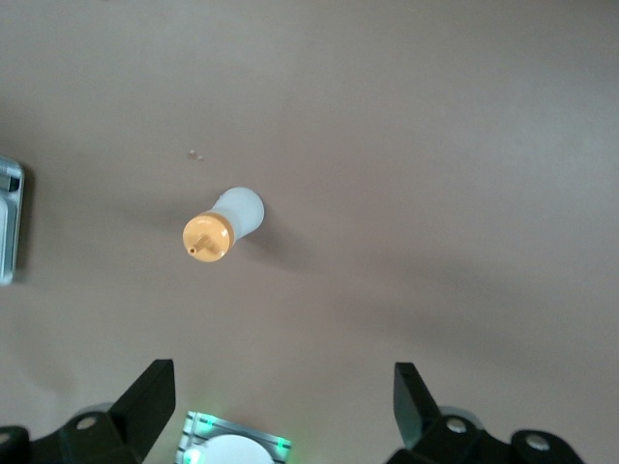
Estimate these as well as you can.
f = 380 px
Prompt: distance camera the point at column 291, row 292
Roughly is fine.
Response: 60 cm

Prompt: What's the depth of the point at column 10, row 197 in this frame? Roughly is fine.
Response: 56 cm

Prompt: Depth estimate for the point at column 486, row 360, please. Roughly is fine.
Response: 61 cm

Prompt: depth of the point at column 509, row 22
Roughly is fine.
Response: 48 cm

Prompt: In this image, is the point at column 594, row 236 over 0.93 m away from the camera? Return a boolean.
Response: false

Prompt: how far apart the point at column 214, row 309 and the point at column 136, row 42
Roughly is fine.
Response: 41 cm

